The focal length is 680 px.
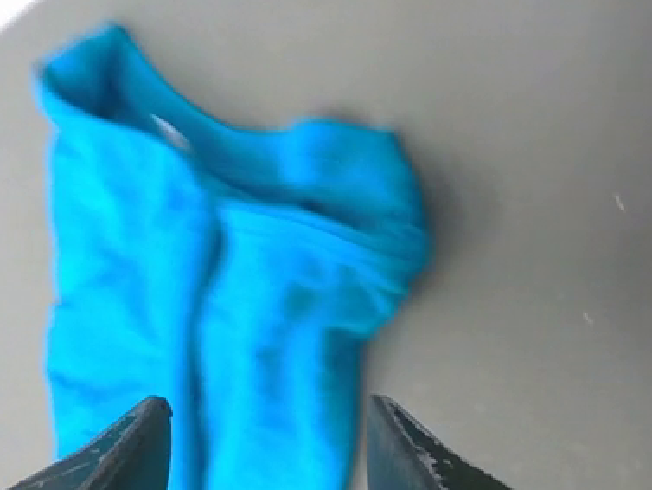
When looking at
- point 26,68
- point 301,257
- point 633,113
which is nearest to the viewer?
point 633,113

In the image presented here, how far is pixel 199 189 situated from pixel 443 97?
0.277 feet

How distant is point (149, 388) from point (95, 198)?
79mm

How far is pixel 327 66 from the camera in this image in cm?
22.0

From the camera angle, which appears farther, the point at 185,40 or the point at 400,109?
the point at 185,40

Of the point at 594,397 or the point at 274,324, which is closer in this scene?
the point at 594,397

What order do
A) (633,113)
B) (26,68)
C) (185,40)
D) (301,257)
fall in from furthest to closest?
(26,68) → (185,40) → (301,257) → (633,113)

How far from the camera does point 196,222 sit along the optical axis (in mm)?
226

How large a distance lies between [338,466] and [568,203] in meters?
0.107

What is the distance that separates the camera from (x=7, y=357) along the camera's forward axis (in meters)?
0.397

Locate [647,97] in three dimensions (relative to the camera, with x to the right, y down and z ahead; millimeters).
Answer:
(71, -32, 159)

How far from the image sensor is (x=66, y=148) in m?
0.275

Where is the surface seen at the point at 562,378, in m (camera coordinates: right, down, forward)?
(0.059, 0.034, 0.172)

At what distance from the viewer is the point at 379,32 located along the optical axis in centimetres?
20.6

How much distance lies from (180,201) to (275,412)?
0.257 ft

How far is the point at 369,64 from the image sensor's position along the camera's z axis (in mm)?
209

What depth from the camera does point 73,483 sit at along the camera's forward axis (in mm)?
89

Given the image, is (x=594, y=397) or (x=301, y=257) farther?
(x=301, y=257)

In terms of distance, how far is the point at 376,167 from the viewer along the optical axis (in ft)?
0.642

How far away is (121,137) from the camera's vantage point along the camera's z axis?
0.249 meters

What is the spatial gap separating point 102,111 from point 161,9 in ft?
0.157

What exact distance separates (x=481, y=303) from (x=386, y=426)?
7.4cm

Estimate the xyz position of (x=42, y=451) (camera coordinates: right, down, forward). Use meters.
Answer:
(-0.165, 0.119, 0.374)
